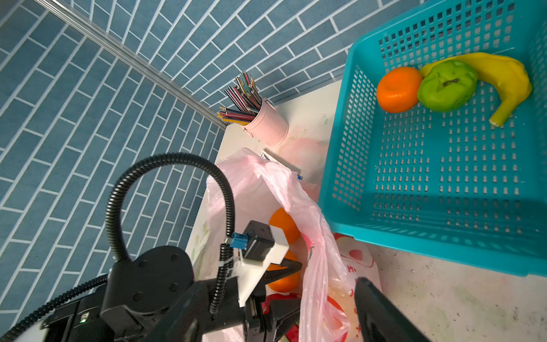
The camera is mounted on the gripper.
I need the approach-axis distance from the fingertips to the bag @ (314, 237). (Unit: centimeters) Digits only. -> 12.7
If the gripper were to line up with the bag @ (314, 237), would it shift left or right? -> right
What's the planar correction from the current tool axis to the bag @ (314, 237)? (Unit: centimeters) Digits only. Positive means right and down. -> [4.9, 8.6]
